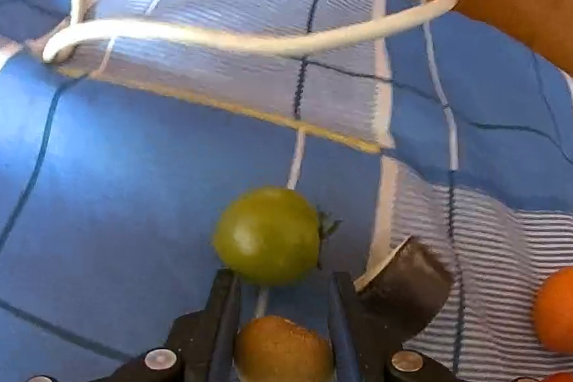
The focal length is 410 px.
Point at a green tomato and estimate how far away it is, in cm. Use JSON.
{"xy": [268, 238], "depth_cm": 11.5}
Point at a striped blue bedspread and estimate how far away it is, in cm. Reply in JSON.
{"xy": [39, 235], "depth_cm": 12.3}
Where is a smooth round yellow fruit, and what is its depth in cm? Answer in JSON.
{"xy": [282, 361], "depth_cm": 9.5}
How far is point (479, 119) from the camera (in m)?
0.21
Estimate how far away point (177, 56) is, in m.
0.18
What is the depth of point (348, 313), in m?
0.10
